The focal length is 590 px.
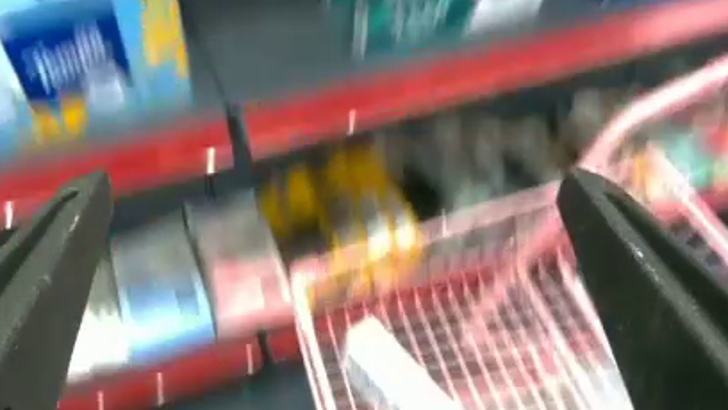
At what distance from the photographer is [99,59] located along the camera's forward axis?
0.474 meters

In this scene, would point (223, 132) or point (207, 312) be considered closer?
point (223, 132)

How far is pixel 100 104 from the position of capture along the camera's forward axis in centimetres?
50.1

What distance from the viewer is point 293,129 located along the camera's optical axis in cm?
56.4

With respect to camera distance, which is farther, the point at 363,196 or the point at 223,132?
the point at 363,196

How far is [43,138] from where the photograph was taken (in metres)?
0.493

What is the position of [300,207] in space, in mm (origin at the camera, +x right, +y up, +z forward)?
(-107, -6, 954)

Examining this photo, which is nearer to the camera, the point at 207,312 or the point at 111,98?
the point at 111,98

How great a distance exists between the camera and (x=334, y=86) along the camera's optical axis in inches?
22.24

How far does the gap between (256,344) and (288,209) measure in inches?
8.83

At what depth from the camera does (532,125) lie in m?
1.164

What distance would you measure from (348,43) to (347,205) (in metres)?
0.363

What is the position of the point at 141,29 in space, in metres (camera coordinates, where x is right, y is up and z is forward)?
(-0.187, 0.147, 0.476)

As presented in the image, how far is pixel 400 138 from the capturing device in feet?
3.430

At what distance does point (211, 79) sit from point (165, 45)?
2.70 inches

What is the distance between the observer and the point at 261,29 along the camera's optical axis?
24.57 inches

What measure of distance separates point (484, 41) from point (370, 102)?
0.449ft

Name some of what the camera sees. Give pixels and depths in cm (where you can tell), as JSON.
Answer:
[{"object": "white packet", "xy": [414, 396], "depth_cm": 64.9}, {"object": "cart", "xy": [432, 332]}, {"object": "tissue pack", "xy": [31, 49], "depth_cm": 43.9}]
